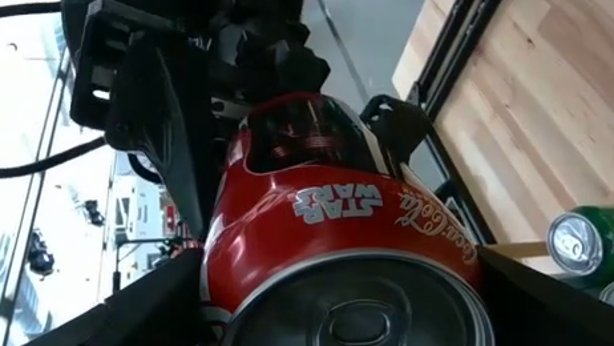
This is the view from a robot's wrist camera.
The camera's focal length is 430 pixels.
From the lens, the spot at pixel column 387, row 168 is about 4 in away.
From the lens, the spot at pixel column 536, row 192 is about 23 in away.
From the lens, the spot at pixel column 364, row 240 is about 3 in away.
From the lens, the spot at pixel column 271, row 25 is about 9 in away.
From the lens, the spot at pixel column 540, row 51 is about 22 in away.
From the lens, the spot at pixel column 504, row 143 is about 25 in away.
